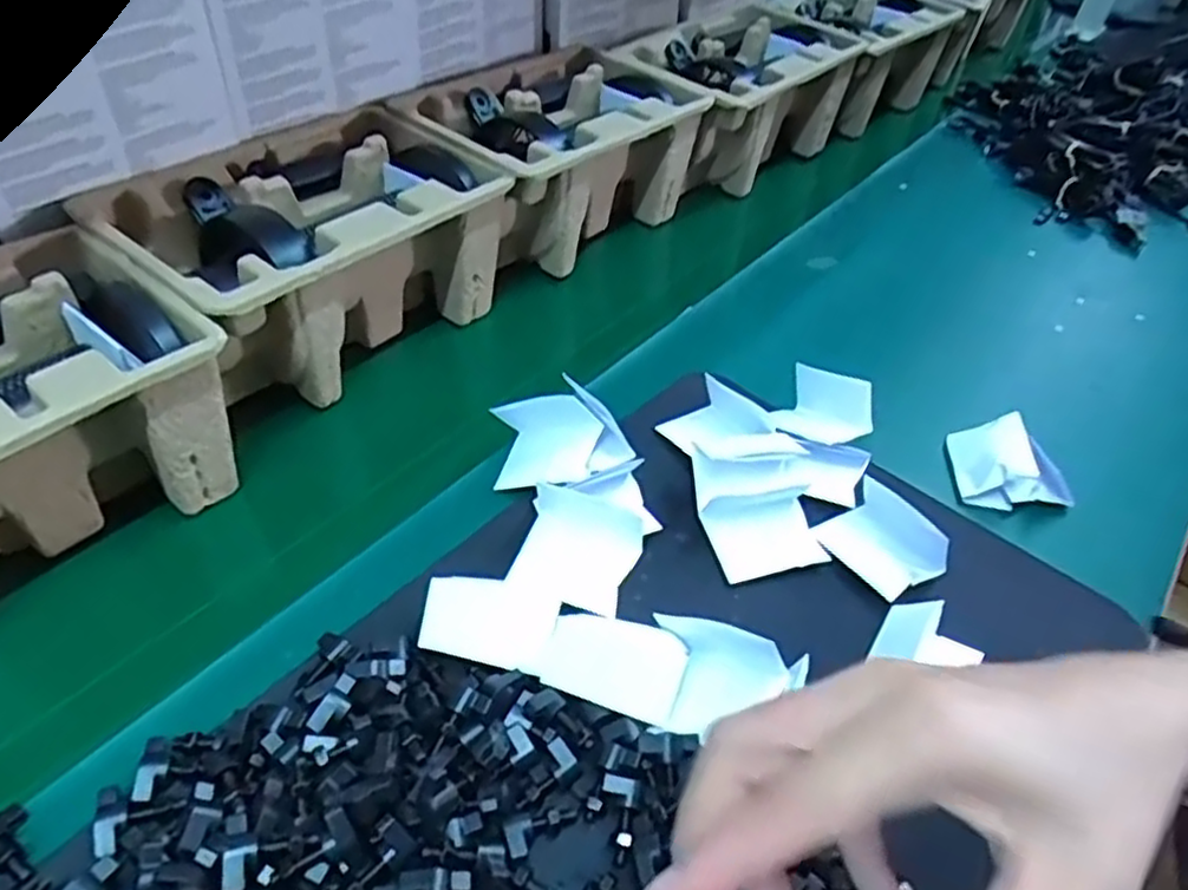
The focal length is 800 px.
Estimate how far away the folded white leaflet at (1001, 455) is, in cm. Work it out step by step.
Opposite edges: (946, 436), (1072, 505)
Actual size ≈ 8.9 cm
Size in pixels = √((1072 − 946)² + (505 − 436)²) = 144 px
Distance from the camera = focal length × actual size ÷ size in pixels = 800 × 8.9 ÷ 144 = 49.4 cm
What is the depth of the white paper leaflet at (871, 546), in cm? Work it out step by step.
Opposite edges: (811, 529), (945, 570)
Actual size ≈ 7.6 cm
Size in pixels = √((945 − 811)² + (570 − 529)²) = 140 px
Distance from the camera = focal length × actual size ÷ size in pixels = 800 × 7.6 ÷ 140 = 43.4 cm
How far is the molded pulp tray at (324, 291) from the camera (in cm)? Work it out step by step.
Opposite edges: (68, 210), (513, 179)
Actual size ≈ 29.1 cm
Size in pixels = √((513 − 68)² + (210 − 179)²) = 446 px
Distance from the camera = focal length × actual size ÷ size in pixels = 800 × 29.1 ÷ 446 = 52.2 cm
